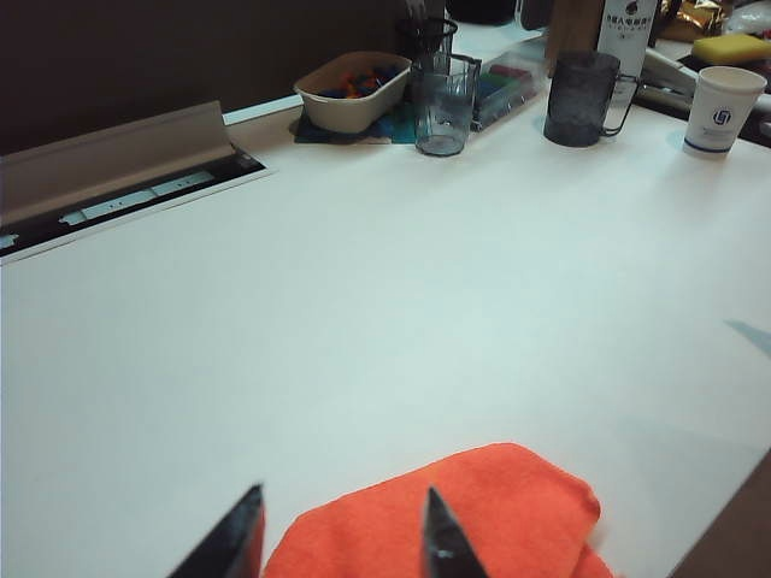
**how big is the paper cup at (721, 107) lengthwise**
Approximately 101 millimetres.

**So how far away from us is the orange cloth at (482, 511) in this picture?**
Approximately 309 millimetres.

**Estimate the true distance between the paper cup at (721, 107) and the orange cloth at (482, 511).**
Approximately 567 millimetres.

**how far away is the paper cup at (721, 107) from the camera in this shot**
Approximately 631 millimetres.

